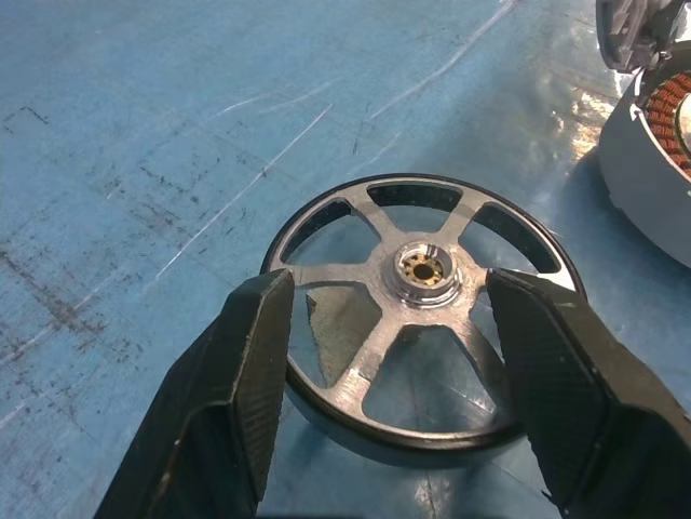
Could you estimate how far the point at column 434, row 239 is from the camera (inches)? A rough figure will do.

Looks like 5 in.

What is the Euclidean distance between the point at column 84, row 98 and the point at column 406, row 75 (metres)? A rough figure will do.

About 0.14 m, straight-line.

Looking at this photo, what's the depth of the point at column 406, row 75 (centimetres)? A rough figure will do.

Roughly 19 cm from the viewpoint.

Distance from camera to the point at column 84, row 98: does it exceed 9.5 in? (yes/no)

no

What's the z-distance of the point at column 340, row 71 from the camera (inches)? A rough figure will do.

8 in or so.

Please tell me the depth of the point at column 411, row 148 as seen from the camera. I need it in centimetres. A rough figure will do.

Close to 17 cm.

